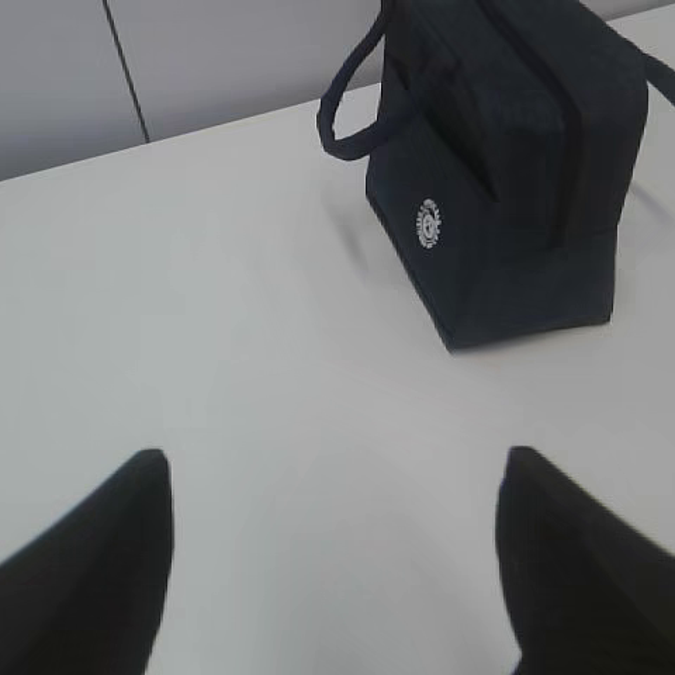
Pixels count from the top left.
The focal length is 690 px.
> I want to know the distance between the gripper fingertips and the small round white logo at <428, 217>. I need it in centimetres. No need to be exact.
32
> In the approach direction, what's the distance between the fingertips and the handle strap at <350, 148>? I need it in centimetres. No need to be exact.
33
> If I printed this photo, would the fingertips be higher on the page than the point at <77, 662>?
yes
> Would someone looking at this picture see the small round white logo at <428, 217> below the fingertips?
no
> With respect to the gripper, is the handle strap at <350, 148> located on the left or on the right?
right
